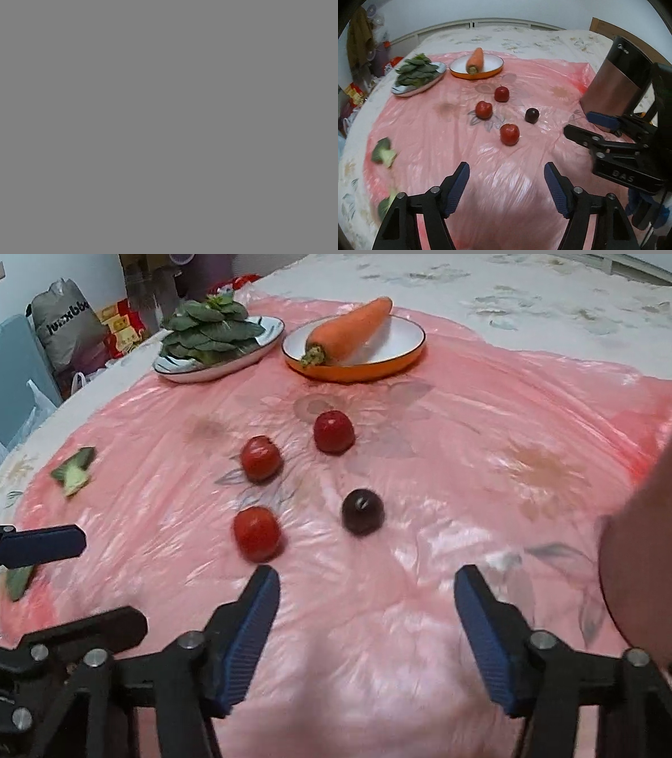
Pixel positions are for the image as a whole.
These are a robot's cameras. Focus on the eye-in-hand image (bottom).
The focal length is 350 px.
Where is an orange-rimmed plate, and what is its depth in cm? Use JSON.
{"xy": [406, 341], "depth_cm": 39.2}
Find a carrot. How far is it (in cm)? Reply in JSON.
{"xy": [349, 328], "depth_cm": 35.9}
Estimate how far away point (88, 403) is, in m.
0.399
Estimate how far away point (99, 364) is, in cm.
118.4
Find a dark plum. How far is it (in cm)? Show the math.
Location: (363, 511)
Edges: (359, 489), (366, 536)
Span in pixels = √((366 − 359)² + (536 − 489)²) = 48 px
Real span ≈ 3.0 cm
Depth = focal length × real span / span in pixels = 350 × 3.0 / 48 = 21.9 cm
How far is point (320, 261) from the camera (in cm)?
83.0
